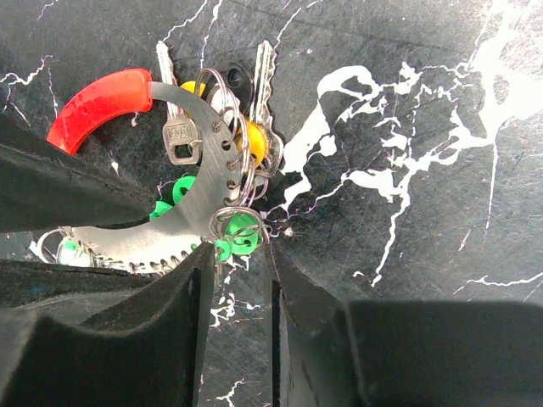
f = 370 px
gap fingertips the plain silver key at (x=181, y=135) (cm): 5.5
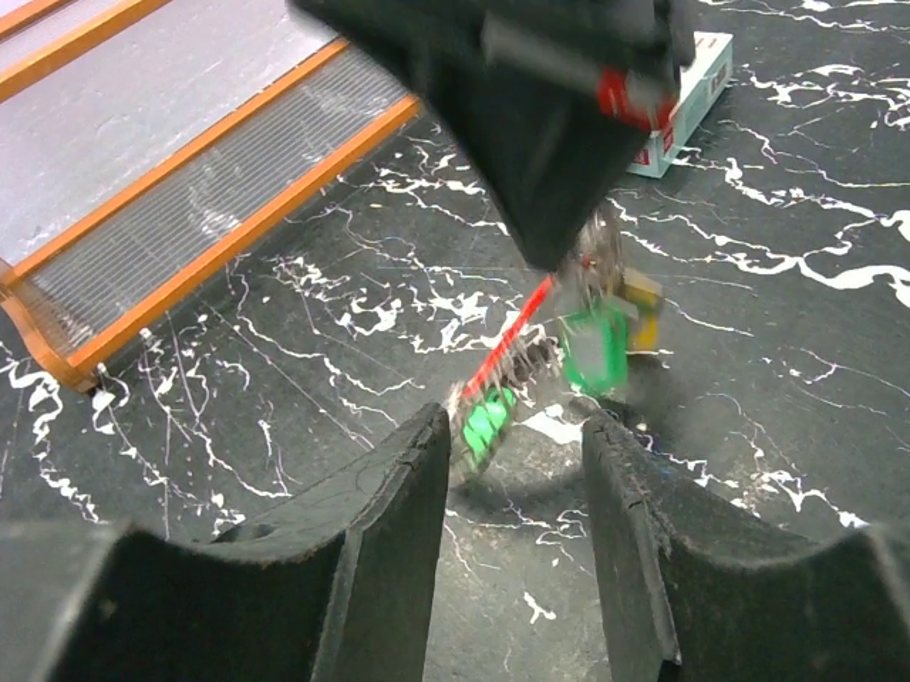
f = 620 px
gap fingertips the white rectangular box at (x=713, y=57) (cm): 34.0
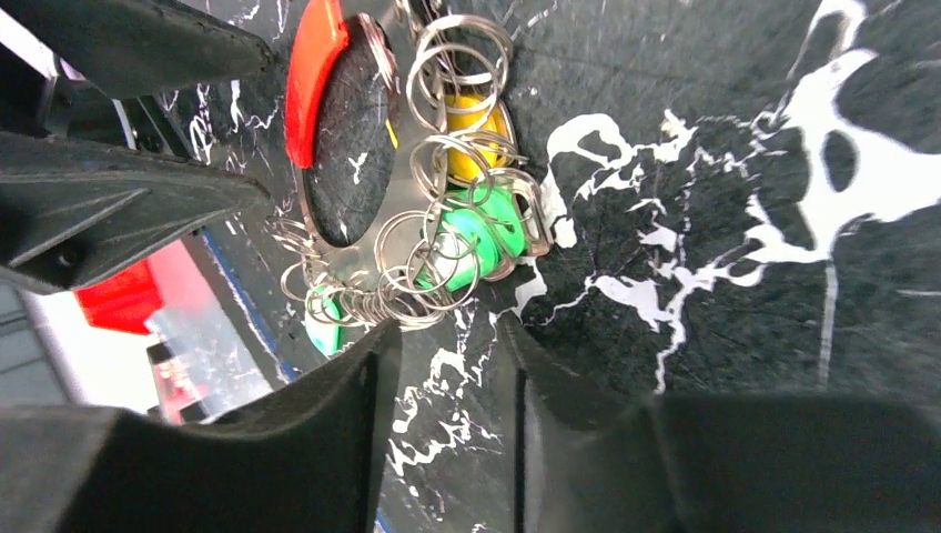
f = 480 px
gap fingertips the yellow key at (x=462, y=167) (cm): 5.0
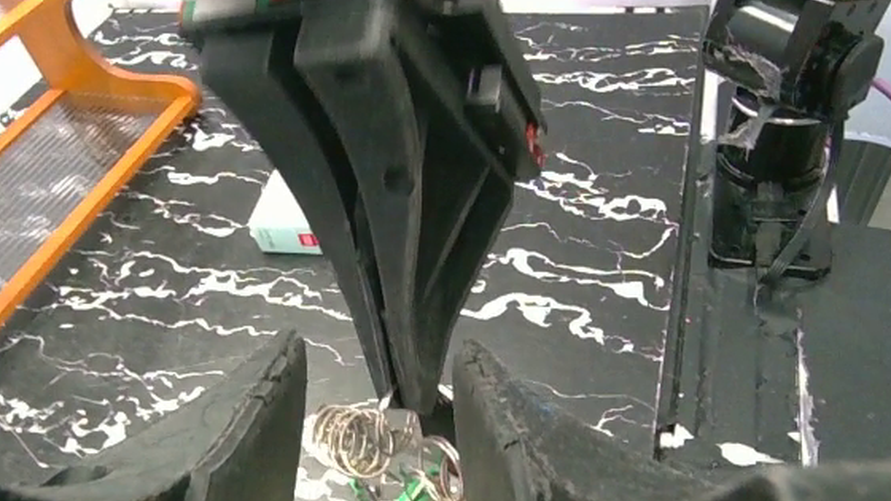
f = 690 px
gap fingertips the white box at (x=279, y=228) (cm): 36.6
